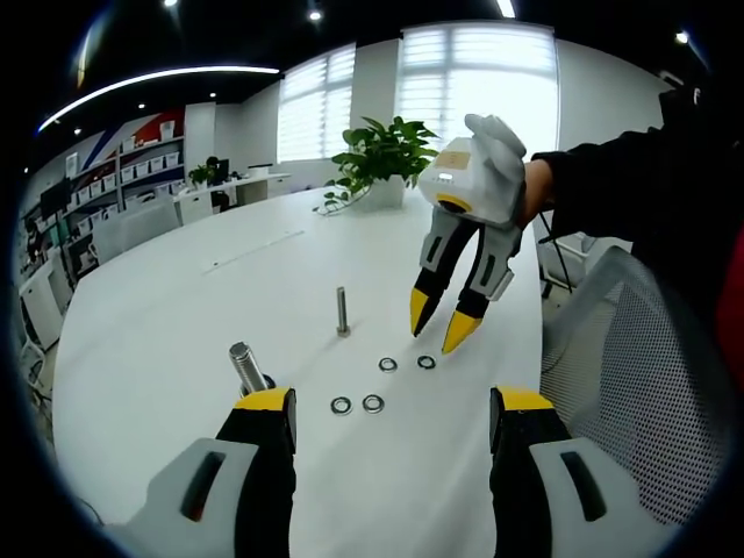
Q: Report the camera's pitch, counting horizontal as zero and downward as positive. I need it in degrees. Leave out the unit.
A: 28
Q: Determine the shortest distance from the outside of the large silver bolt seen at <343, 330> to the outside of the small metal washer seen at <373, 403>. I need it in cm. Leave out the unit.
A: 9.1
